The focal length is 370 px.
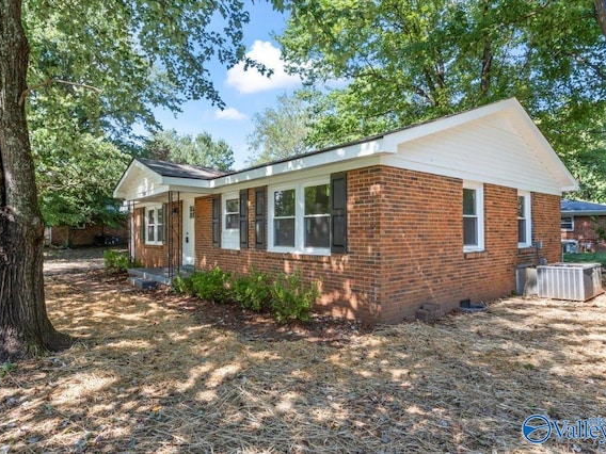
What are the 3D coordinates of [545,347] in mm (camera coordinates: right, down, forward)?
(3208, 1604, 5048)

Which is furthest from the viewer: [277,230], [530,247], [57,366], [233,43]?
[530,247]

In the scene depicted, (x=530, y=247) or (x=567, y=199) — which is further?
(x=567, y=199)

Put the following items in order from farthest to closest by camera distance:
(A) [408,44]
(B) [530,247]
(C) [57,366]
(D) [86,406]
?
(A) [408,44] > (B) [530,247] > (C) [57,366] > (D) [86,406]

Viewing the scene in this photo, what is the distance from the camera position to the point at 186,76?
268 inches

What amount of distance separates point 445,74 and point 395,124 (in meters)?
2.84

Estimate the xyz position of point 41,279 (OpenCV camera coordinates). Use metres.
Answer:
(-3.21, 0.65, 4.46)

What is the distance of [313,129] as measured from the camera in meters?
19.3

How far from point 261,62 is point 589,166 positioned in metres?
24.2

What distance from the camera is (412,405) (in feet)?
11.1

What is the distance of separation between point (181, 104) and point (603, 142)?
26.9 metres

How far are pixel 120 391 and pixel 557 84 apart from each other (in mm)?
14265

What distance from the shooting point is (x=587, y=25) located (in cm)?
987

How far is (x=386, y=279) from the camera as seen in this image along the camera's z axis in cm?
592

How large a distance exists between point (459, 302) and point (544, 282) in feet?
8.63

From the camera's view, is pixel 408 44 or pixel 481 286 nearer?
pixel 481 286

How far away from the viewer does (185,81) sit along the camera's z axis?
6.92 m

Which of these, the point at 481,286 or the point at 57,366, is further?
the point at 481,286

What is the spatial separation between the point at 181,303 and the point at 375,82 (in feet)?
39.3

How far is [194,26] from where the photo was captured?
6.23 meters

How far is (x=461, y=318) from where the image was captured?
6.62 metres

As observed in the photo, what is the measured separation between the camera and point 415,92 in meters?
16.0

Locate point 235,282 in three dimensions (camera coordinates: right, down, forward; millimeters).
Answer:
(-1376, 1132, 7498)
